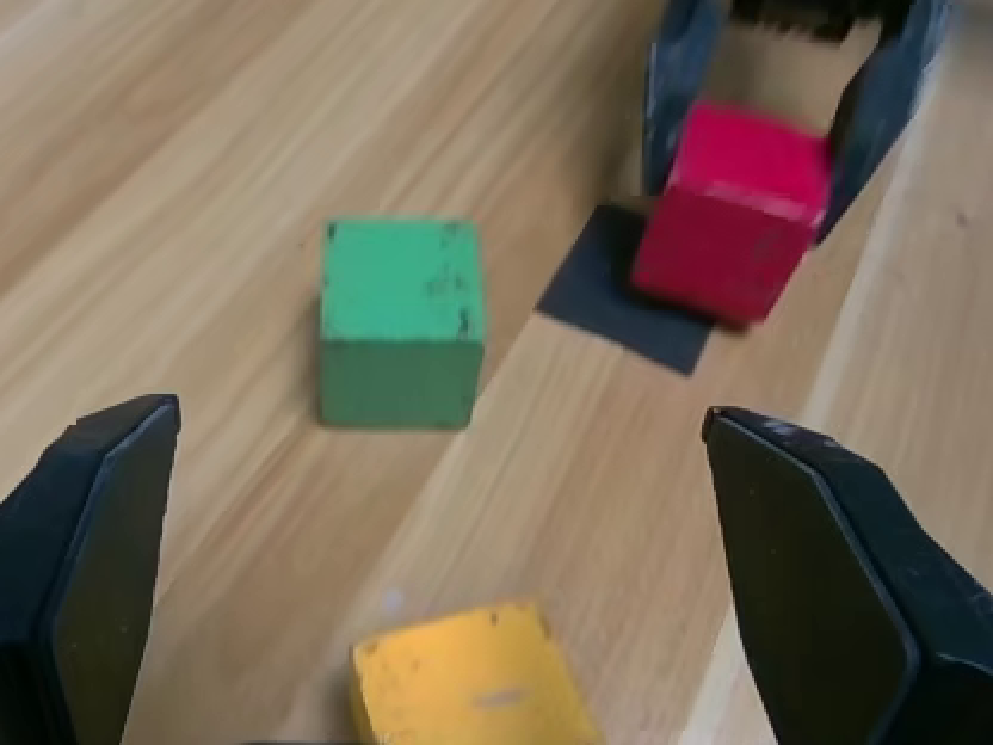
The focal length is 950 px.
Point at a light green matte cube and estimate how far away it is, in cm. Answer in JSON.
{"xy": [399, 316], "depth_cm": 22.0}
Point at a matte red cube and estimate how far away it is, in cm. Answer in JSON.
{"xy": [741, 213], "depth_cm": 23.8}
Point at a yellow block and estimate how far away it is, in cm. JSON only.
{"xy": [469, 691], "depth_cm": 17.0}
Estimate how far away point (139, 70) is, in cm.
33.2
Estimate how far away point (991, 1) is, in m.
0.38
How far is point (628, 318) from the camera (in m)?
0.27
